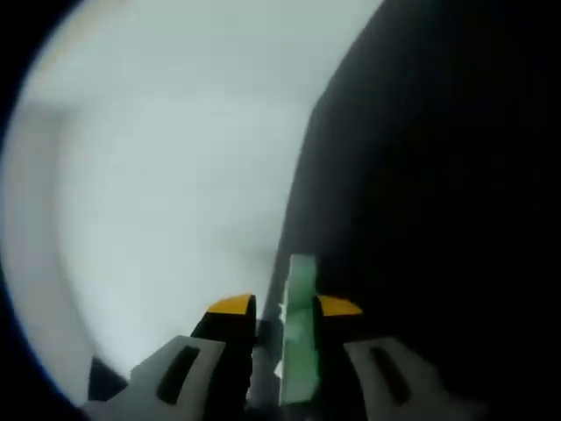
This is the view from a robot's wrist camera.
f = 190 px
Question: Can you tell how far the point at (x=241, y=96) is from the camera? Tell me briefly.
Answer: The point at (x=241, y=96) sits 48.2 cm from the camera.

Question: What depth would a depth sensor at the camera report for the point at (x=131, y=226)? Tell me briefly.
Answer: Relative to the camera, the point at (x=131, y=226) sits at a depth of 59.9 cm.

Question: Estimate the real-world distance between the point at (x=141, y=307) and the point at (x=280, y=190). Tell me briefly.
Answer: The point at (x=280, y=190) lies at a distance from the point at (x=141, y=307) of about 94.2 cm.

Question: Checking: how far is the point at (x=141, y=307) from my camera right now? Tell me briefly.
Answer: The depth of the point at (x=141, y=307) is 66.6 cm.

